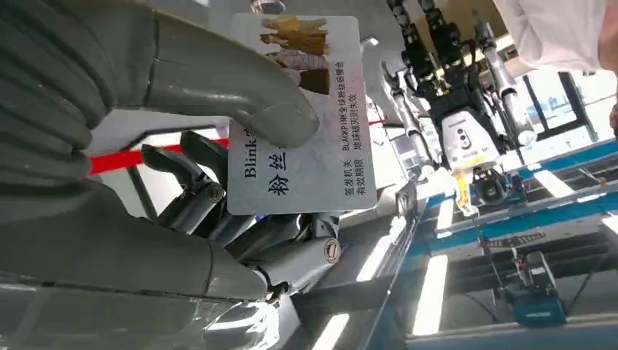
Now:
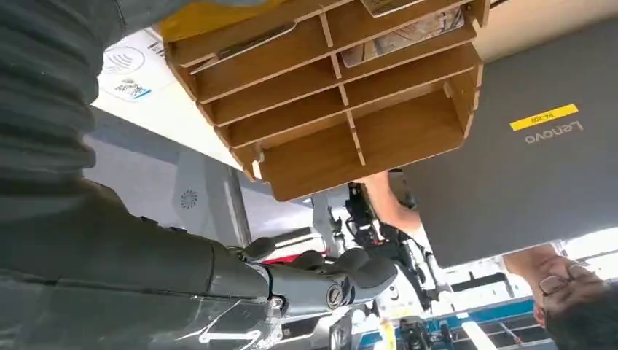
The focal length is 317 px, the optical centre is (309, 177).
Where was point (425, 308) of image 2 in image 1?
[501, 153]
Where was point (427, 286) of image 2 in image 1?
[504, 129]
